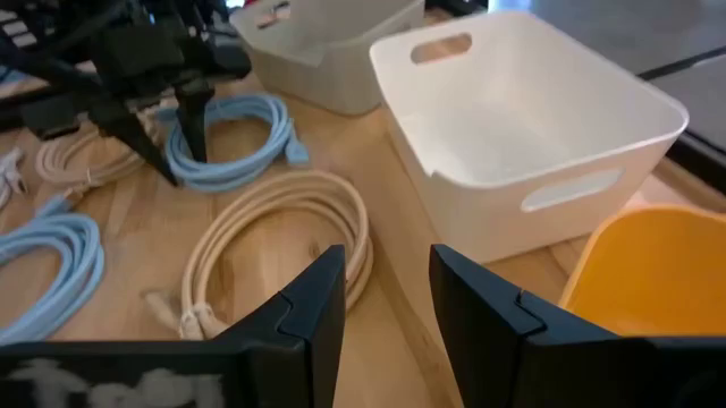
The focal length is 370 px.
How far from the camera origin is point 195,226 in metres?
0.308

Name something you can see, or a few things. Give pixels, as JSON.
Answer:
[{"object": "beige cable coil", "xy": [284, 232]}]

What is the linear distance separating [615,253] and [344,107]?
0.897ft

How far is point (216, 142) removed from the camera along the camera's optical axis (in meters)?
0.391

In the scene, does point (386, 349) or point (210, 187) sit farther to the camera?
point (210, 187)

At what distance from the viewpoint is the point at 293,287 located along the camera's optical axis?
0.251ft

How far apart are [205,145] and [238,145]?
0.040m

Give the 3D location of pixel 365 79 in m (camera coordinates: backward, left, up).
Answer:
(-0.366, -0.005, 0.123)

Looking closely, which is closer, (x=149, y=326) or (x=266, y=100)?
(x=149, y=326)

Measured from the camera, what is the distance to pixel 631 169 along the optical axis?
194 mm

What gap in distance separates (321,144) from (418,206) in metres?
0.126

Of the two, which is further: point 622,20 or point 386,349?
point 622,20

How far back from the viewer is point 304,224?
0.290 metres

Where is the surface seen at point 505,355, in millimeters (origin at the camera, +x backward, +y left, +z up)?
(-66, -26, -27)

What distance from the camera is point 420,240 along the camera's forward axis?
0.263m

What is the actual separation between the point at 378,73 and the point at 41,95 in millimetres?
491

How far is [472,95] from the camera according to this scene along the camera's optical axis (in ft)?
1.153

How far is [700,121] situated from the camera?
1494 mm
